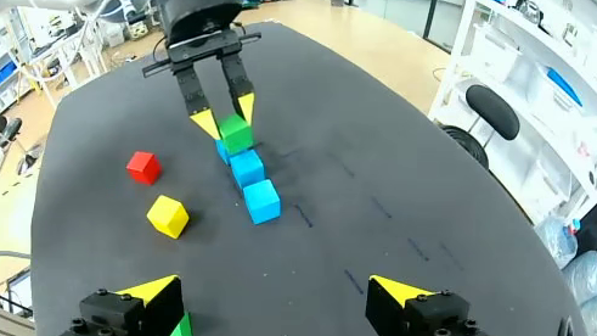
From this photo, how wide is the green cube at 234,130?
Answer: about 3.3cm
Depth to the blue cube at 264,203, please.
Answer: about 25.2cm
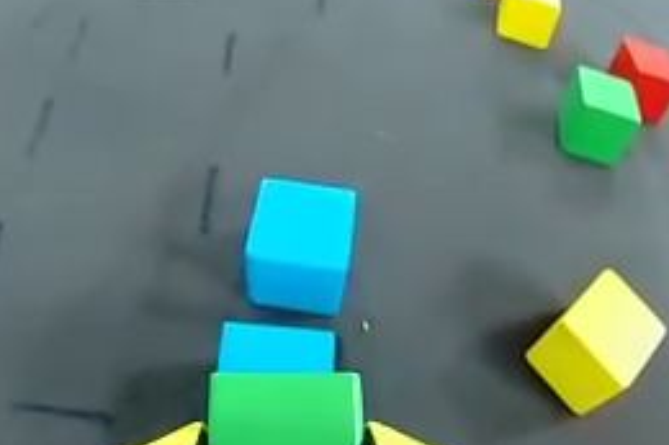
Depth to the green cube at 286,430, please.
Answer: about 9.9cm
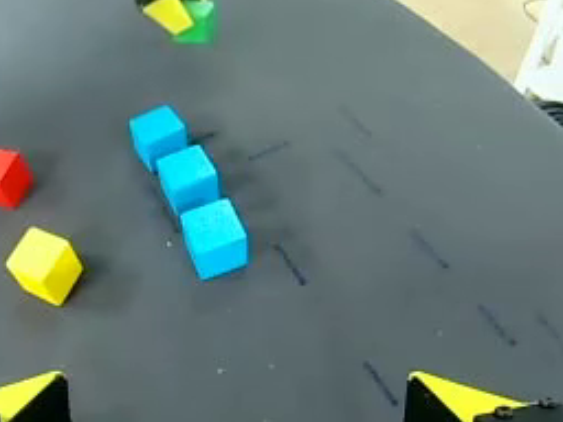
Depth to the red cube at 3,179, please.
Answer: about 28.5cm
